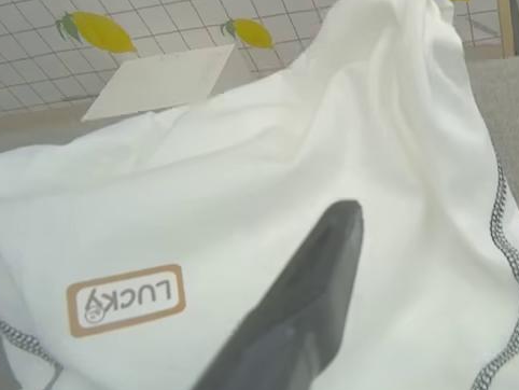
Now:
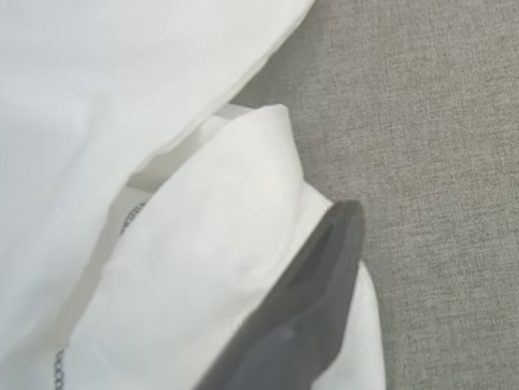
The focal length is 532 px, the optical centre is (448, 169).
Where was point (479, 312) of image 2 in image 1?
out of view
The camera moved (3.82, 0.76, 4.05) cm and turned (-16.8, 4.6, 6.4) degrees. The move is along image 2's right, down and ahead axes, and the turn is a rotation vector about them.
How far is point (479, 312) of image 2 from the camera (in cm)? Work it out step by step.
Same point in image 1: out of view, so can't triangulate
Depth ≈ 16.6 cm
